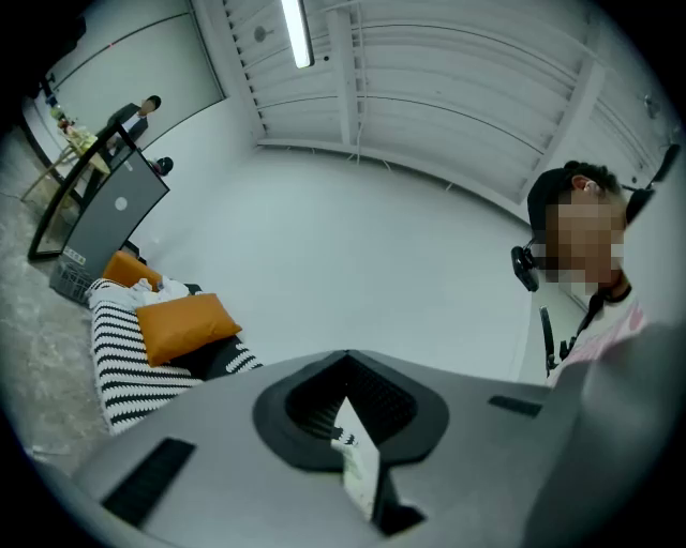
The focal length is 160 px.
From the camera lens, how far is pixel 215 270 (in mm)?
1007

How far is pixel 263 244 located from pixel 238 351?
27.92 inches

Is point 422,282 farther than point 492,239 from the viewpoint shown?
No

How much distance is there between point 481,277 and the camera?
81.6 centimetres

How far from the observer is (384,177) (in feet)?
4.32

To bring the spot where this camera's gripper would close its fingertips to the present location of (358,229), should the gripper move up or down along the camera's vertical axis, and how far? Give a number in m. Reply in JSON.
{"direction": "up", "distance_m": 0.331}

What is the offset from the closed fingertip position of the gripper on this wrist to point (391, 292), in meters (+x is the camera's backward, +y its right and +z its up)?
(-0.724, 0.244, -0.060)

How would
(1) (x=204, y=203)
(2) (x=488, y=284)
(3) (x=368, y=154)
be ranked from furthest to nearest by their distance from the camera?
1. (1) (x=204, y=203)
2. (3) (x=368, y=154)
3. (2) (x=488, y=284)

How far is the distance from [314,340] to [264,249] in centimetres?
69.9

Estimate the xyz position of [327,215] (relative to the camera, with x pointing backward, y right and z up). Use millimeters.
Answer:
(-1135, -120, 405)

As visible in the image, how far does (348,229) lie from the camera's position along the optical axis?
105.8cm

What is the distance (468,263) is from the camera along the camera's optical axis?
2.839 ft

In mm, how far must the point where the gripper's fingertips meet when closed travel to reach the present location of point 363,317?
707

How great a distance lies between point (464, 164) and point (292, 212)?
4.924 ft

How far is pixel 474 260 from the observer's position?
872 mm

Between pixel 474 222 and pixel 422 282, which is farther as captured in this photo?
pixel 474 222

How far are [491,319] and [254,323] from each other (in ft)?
4.34

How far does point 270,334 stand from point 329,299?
1.205 ft

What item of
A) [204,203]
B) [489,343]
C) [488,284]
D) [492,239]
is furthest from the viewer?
[204,203]

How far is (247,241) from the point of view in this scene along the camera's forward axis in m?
1.10

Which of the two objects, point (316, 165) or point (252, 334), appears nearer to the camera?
point (252, 334)

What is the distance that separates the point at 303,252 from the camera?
1003mm

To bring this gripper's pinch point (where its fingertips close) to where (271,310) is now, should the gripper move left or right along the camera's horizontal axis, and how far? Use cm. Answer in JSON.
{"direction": "left", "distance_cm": 40.7}

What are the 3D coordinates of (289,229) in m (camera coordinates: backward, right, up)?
(-1.106, -0.386, 0.300)

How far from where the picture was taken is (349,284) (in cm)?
87.8

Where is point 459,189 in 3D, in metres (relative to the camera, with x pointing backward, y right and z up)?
(-1.196, 1.042, 0.739)

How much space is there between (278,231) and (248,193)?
0.78 metres
